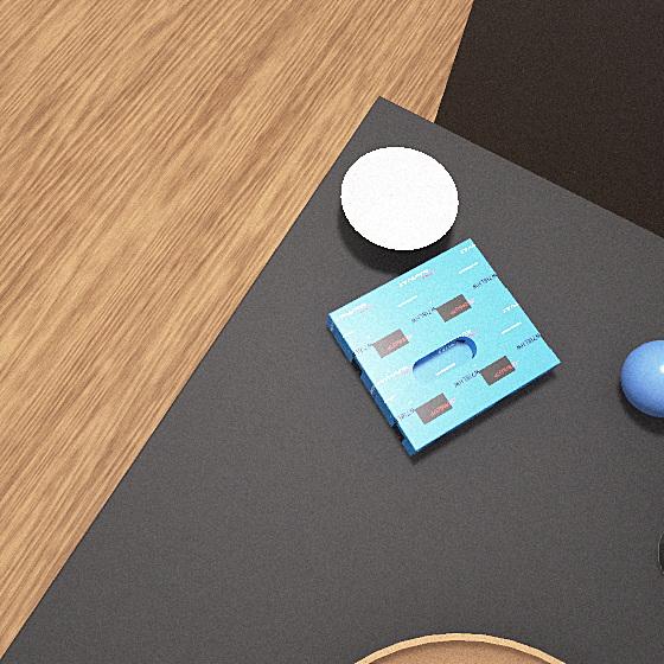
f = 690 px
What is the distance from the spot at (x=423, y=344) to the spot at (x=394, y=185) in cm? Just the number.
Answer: 14
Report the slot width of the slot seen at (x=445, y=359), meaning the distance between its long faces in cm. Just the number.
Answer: 2
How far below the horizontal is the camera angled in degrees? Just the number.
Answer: 69
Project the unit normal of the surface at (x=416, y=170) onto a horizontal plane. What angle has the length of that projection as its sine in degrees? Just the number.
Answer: 60
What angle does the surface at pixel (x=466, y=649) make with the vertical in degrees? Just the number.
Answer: 41
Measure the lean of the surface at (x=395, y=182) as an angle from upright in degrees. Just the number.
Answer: 32
